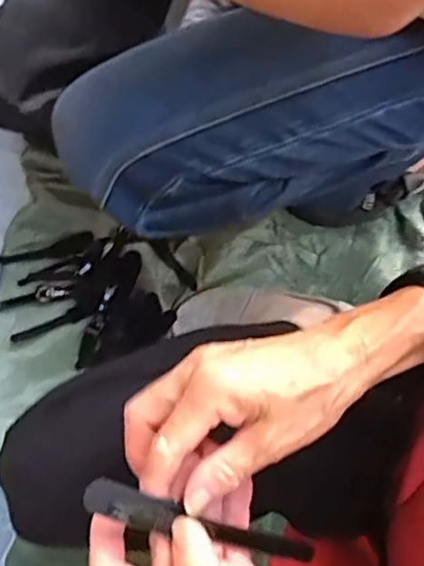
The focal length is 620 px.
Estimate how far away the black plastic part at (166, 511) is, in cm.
30.5
